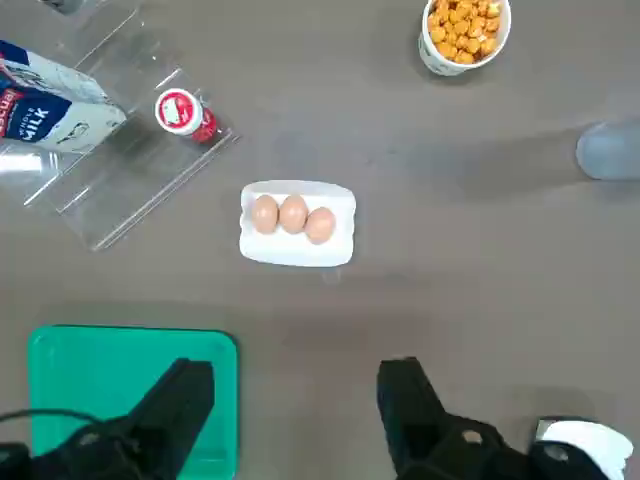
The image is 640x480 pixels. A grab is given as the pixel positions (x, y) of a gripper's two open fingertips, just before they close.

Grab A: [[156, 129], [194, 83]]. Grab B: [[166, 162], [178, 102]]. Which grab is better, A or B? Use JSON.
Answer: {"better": "A", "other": "finger_hits_object"}

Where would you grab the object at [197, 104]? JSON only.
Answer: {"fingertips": [[171, 141], [198, 90]]}

